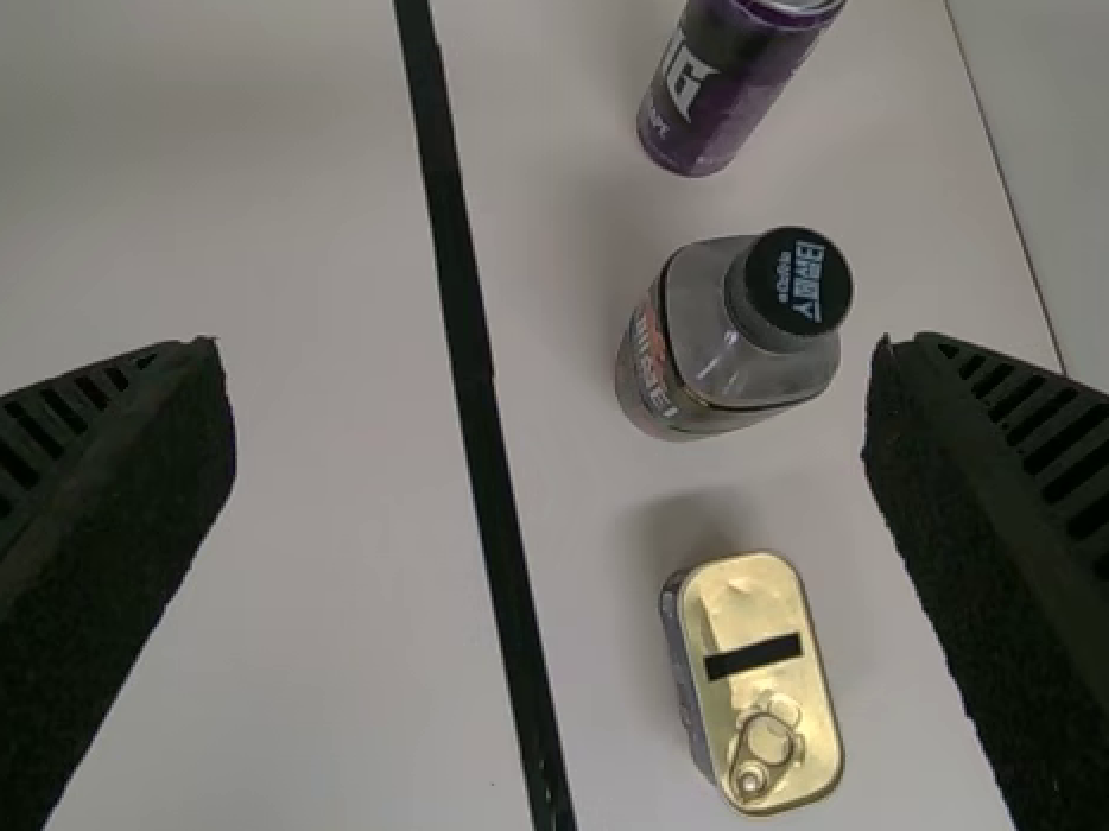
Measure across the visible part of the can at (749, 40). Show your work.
Actual size: about 5.3 cm
Opposite edges: (684, 7), (799, 65)
Size in pixels = sqrt((799 - 684)^2 + (65 - 7)^2) = 129 px
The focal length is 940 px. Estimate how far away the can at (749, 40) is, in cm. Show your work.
Distance = focal length * actual size / size in pixels = 940 * 5.3 / 129 = 38.6 cm
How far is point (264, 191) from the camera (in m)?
0.45
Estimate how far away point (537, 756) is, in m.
0.40
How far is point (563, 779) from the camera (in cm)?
40.0
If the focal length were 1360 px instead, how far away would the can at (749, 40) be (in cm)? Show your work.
Distance = focal length * actual size / size in pixels = 1360 * 5.3 / 129 = 55.9 cm
